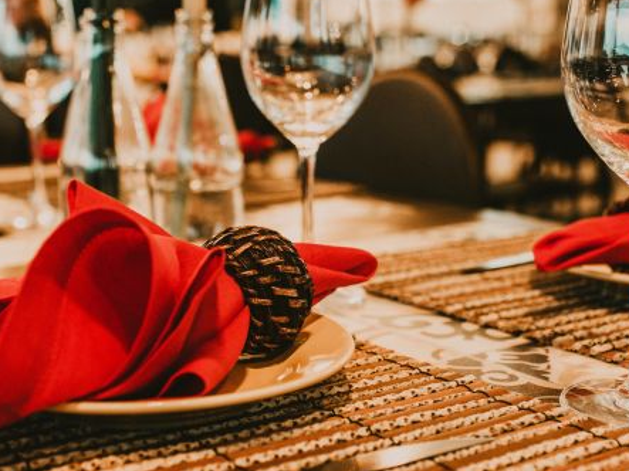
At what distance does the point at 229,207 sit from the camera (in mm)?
1027

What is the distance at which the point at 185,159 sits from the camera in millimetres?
1006

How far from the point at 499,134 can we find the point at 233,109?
6.02 ft

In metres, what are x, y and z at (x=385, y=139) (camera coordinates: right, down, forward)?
(0.11, -0.15, 1.72)

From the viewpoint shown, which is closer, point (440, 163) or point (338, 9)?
point (338, 9)

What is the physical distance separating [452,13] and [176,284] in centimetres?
974

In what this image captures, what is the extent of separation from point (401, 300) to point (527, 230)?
370 millimetres

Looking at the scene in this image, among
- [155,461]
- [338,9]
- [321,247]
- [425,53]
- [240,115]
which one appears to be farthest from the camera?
[425,53]

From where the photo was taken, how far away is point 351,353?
22.2 inches

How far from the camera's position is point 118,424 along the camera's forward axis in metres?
0.49

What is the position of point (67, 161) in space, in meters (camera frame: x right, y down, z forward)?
(-0.23, -0.07, 0.98)

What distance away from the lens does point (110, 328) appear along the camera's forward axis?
0.52 metres

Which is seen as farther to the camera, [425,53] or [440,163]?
[425,53]

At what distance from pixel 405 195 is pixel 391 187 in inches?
2.8

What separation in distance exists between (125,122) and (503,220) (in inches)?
18.0

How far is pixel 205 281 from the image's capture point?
531mm

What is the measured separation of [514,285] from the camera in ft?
2.78

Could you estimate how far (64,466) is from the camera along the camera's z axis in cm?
46

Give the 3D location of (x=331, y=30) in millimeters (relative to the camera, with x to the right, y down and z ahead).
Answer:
(12, -150, 790)

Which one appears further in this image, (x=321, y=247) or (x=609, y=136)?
(x=321, y=247)

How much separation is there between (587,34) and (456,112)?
105 centimetres

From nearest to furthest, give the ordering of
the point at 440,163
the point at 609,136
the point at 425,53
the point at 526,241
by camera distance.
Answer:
the point at 609,136, the point at 526,241, the point at 440,163, the point at 425,53

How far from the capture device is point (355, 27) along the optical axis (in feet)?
2.62
